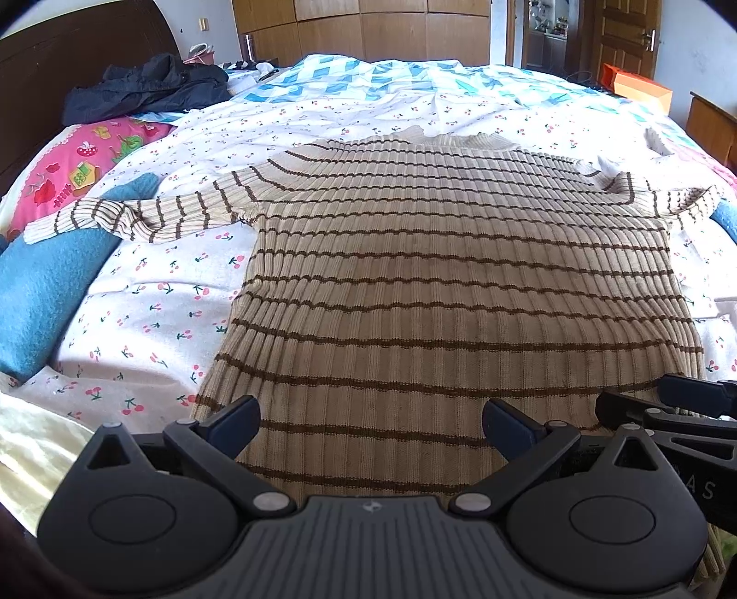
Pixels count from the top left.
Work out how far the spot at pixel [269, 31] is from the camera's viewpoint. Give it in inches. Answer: 62.6 in.
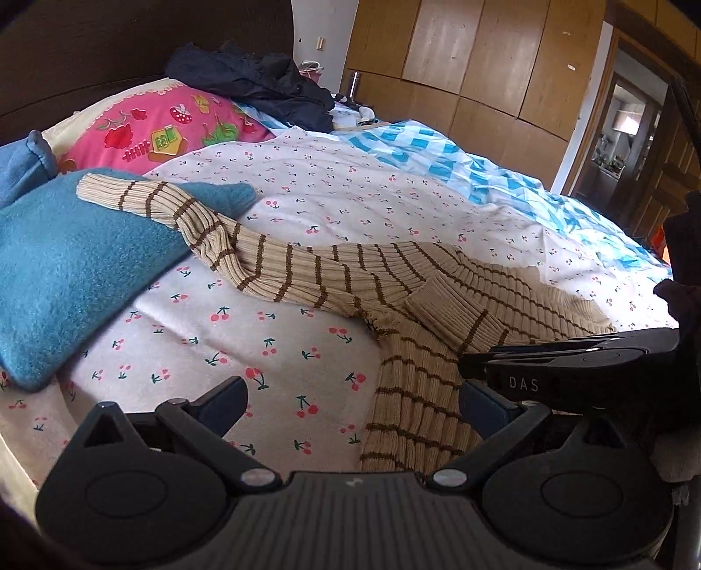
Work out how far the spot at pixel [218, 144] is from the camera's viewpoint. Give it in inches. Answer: 19.3 in.
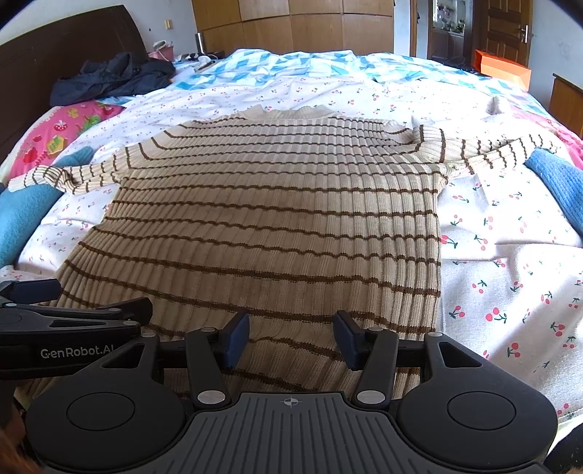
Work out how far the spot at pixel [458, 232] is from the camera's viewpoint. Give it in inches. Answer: 8.4 in.
